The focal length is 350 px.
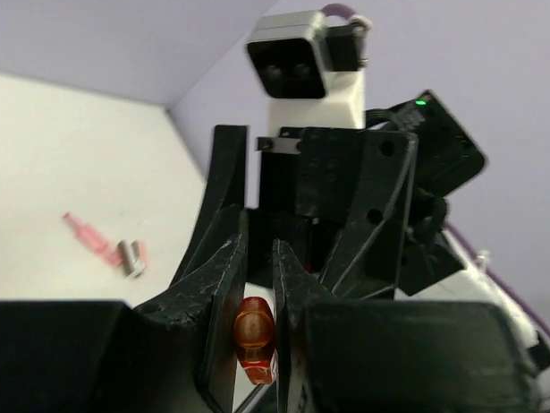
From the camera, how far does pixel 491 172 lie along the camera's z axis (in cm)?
66.5

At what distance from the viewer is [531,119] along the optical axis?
2.063ft

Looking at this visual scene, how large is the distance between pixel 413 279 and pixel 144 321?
276 millimetres

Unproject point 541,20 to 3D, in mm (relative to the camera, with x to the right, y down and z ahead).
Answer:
(465, -325, 611)

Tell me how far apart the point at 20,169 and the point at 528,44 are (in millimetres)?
877

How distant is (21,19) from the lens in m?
0.541

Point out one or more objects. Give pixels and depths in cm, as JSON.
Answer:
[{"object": "orange marker", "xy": [255, 333], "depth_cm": 10.2}]

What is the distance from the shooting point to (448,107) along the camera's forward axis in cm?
68.7

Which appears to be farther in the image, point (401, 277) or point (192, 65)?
point (192, 65)

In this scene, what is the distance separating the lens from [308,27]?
174 millimetres

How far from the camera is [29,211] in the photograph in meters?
0.503

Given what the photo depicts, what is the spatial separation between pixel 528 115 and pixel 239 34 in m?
0.648

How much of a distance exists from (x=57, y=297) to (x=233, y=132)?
1.372ft

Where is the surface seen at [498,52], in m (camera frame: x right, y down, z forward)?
(0.412, -0.284, 0.643)

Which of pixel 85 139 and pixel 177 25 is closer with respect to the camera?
pixel 85 139

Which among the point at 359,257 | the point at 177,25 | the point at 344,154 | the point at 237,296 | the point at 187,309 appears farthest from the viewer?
the point at 177,25

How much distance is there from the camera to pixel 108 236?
1.926ft

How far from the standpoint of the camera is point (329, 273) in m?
0.152
